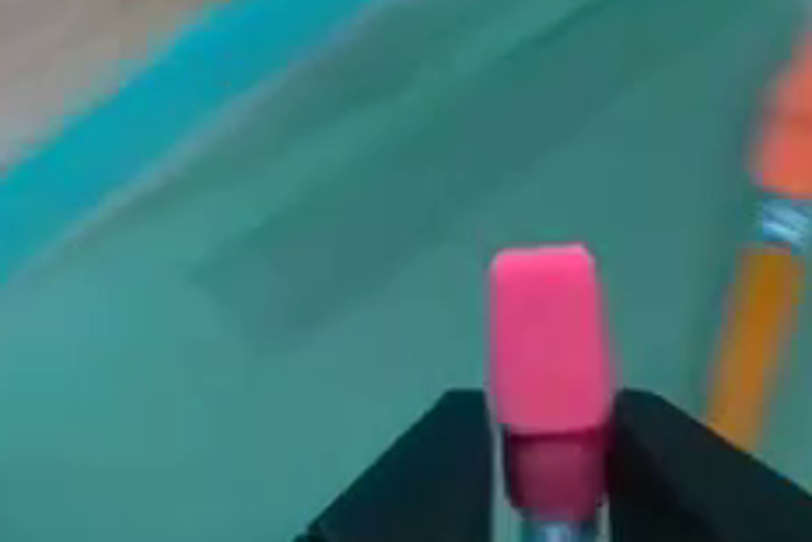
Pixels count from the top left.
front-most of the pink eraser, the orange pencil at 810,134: The pink eraser
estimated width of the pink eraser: 1.1 cm
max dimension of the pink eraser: 2.4 cm
